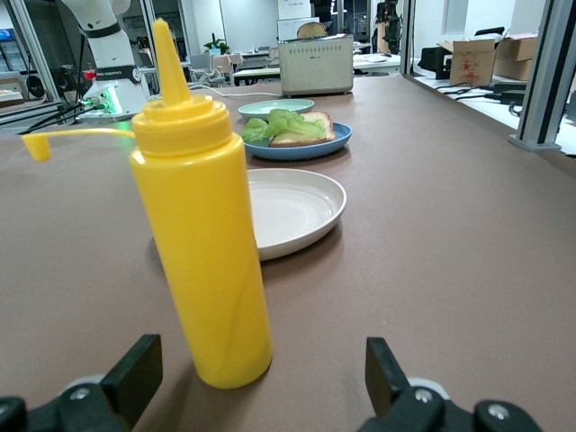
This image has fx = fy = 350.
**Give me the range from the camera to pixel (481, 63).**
It's roughly 116.0 cm from the lens.

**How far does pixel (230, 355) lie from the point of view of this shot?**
Maybe 17.7 cm.

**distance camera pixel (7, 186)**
Its depth is about 55.7 cm.

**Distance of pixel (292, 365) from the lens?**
Close to 20.4 cm.

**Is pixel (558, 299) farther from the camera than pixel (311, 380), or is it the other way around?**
Pixel (558, 299) is more distant.

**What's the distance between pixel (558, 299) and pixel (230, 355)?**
About 22.2 cm apart.

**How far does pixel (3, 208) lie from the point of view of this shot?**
Around 47.4 cm.

